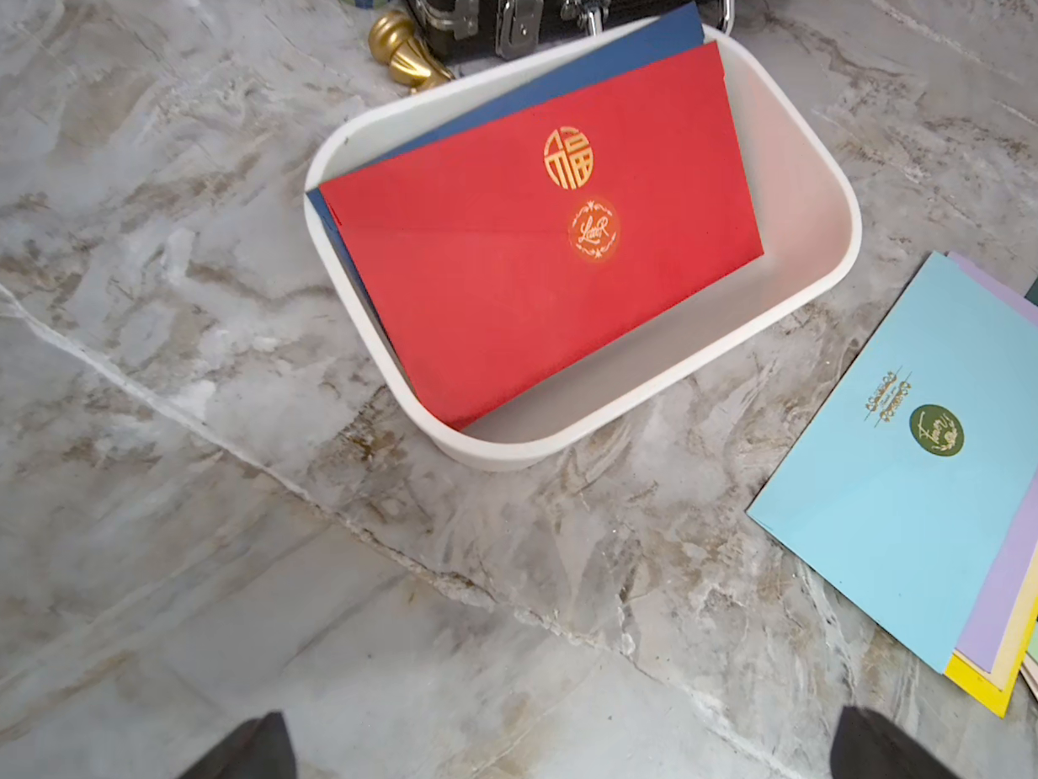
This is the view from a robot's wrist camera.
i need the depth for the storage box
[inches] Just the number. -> 11.6
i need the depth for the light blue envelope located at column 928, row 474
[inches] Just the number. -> 12.4
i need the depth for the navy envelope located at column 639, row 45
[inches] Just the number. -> 10.8
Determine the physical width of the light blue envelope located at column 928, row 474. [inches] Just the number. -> 4.6
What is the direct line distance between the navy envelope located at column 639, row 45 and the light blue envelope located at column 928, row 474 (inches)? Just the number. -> 10.3
